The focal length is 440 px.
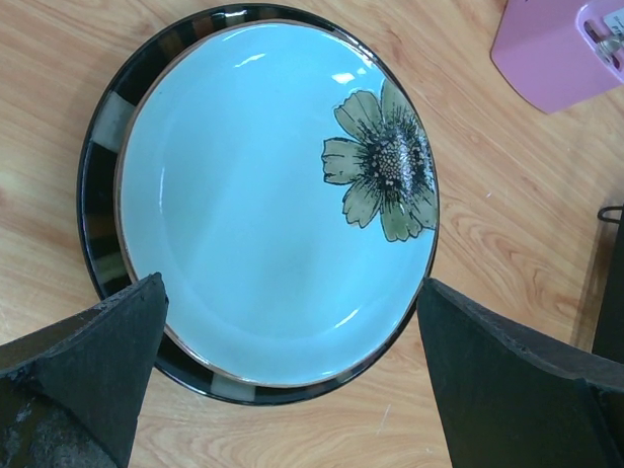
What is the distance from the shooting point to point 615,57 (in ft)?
1.131

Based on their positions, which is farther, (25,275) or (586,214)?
(586,214)

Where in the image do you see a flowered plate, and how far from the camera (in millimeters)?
(263, 190), 249 millimeters

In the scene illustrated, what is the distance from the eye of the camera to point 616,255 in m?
0.423

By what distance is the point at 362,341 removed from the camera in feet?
0.870

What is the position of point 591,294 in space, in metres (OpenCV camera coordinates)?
(0.282, 0.061, 0.449)

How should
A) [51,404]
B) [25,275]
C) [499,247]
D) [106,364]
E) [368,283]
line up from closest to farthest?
[51,404], [106,364], [25,275], [368,283], [499,247]

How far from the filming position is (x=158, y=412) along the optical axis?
23.5cm

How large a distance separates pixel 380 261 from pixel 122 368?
0.656ft

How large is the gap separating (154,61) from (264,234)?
10.6 cm

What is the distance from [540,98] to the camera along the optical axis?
1.274 feet

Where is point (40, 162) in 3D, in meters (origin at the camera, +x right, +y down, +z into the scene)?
(-0.132, -0.035, 0.206)

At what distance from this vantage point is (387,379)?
0.316 m

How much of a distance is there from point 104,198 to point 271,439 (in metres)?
0.175

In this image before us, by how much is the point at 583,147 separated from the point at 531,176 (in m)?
0.092

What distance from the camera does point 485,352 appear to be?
0.099 meters

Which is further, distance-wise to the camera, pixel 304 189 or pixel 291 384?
pixel 304 189

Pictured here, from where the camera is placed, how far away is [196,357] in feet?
0.705
